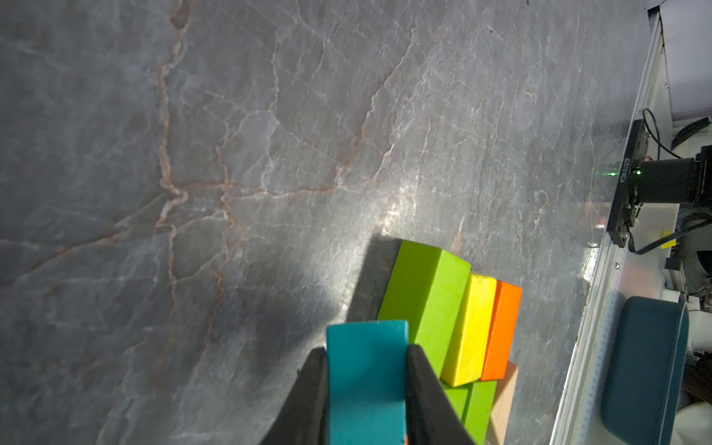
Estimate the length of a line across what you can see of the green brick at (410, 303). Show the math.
Physical size ≈ 3.9 cm
Opposite edges: (385, 296), (456, 317)
Apparent size = √((456 − 385)² + (317 − 296)²) = 74 px
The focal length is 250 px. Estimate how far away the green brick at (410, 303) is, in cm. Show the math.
Distance from the camera = focal length × physical size / apparent size = 250 × 3.9 / 74 = 13.2 cm
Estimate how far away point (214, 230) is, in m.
0.10
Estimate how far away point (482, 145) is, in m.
0.19
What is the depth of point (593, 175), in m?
0.32
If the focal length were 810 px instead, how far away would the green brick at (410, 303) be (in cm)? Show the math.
Distance from the camera = focal length × physical size / apparent size = 810 × 3.9 / 74 = 42.7 cm
